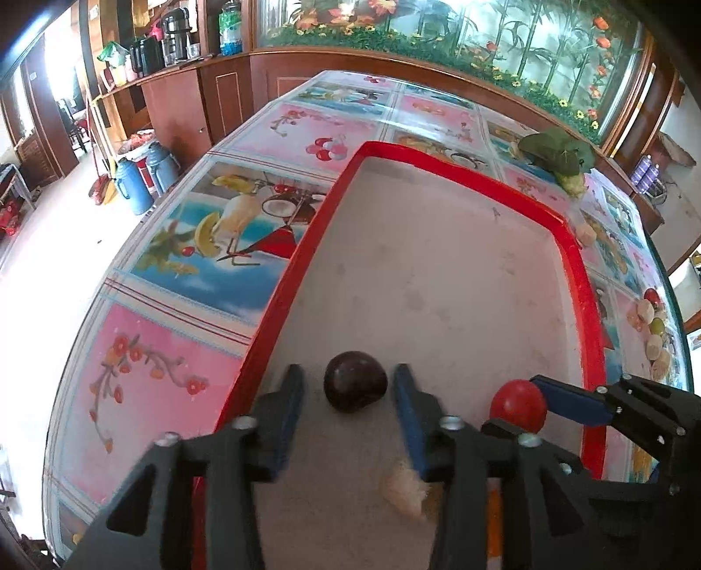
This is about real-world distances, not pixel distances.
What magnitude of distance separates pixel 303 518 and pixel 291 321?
0.097 metres

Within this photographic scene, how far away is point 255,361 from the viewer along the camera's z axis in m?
0.108

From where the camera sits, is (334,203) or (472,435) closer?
(472,435)

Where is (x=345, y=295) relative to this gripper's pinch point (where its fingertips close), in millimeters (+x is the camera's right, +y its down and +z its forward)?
(-1, -38, 17)

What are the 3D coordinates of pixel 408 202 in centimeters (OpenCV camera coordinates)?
(4.7, -7.6, 19.3)

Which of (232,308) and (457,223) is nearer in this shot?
(232,308)

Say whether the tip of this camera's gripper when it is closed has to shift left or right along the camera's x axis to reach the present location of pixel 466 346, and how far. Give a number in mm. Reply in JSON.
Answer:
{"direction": "right", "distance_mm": 68}

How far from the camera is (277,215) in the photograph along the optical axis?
177 millimetres

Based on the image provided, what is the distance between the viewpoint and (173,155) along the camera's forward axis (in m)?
1.134

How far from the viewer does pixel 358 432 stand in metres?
0.113

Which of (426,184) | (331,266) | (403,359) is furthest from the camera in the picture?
(426,184)

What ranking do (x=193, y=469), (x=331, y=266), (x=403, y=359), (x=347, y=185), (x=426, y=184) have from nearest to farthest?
(x=193, y=469) < (x=403, y=359) < (x=331, y=266) < (x=347, y=185) < (x=426, y=184)

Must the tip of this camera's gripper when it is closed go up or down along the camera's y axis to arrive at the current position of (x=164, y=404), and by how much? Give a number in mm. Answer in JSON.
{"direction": "down", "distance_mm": 18}

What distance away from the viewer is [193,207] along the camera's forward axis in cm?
16.7

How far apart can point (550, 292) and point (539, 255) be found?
38 millimetres

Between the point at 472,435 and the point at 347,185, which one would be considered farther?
the point at 347,185

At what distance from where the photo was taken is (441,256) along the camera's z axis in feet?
0.559

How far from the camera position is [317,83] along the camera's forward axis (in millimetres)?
330

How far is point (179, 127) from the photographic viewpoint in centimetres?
97.3

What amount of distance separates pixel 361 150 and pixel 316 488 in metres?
0.219

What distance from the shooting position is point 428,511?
0.230ft

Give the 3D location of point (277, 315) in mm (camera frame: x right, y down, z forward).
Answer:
(-32, 6, 120)

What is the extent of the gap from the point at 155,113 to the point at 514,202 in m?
1.612

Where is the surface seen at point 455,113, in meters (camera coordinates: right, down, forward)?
(0.173, -0.298, 0.324)

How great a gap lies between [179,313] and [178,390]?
43mm

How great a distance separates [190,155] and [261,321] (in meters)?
1.530

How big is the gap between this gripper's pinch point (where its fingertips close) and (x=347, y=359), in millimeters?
23
